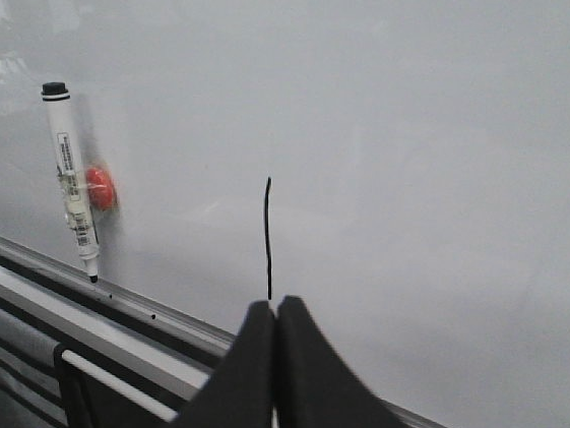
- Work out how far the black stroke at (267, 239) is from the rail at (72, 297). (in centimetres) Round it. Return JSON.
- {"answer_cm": 25}
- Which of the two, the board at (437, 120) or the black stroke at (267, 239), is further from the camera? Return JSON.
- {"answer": "black stroke"}
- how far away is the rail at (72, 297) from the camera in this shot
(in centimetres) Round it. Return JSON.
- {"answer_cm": 44}
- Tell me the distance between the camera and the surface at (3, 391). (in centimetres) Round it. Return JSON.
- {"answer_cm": 62}
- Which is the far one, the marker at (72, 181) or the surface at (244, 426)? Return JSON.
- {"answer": "marker at (72, 181)"}
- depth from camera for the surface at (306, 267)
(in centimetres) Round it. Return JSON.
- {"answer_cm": 26}
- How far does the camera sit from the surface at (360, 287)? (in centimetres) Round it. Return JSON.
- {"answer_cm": 24}
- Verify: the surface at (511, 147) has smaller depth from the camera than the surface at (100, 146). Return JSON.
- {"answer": true}
